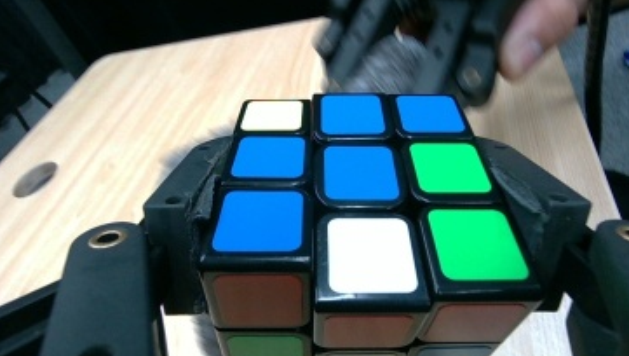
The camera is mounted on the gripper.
<question>What depth does the camera see the multicoloured plastic puzzle cube near (363, 217) at, in millimetres?</question>
<answer>75 mm</answer>
<question>depth of point (586, 154) relative to point (375, 82), how much more
In millimetres, please.</question>
<answer>92 mm</answer>
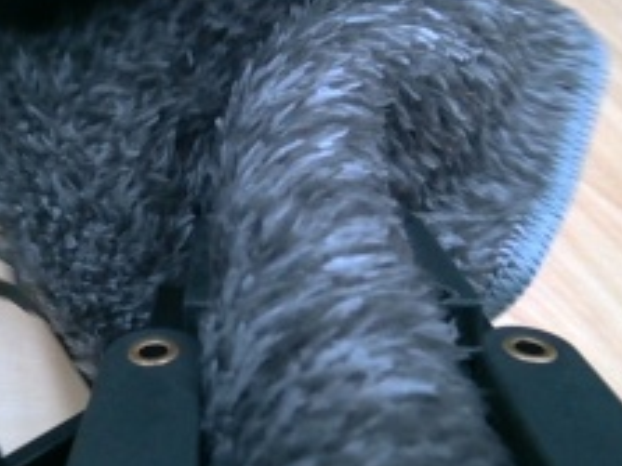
<question>What depth does the camera see the shaggy grey cloth near (319, 154) at, in millimetres?</question>
<answer>83 mm</answer>
<question>depth of point (179, 313) relative to point (361, 414), how much more
In millimetres, please.</question>
<answer>24 mm</answer>
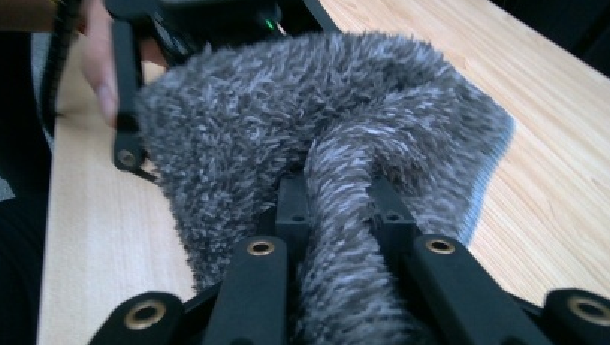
<question>What depth does the camera see the cloth near (286, 105) at, in millimetres?</question>
<answer>92 mm</answer>
<question>depth of point (151, 241) relative to point (236, 229), how much more
In millimetres, please.</question>
<answer>110 mm</answer>
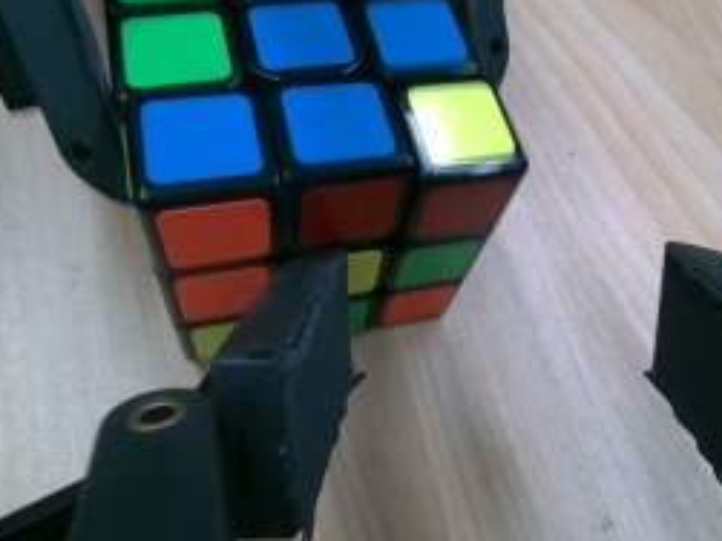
<question>What depth does the camera see the cube near (303, 116) at, in millimetres?</question>
<answer>79 mm</answer>
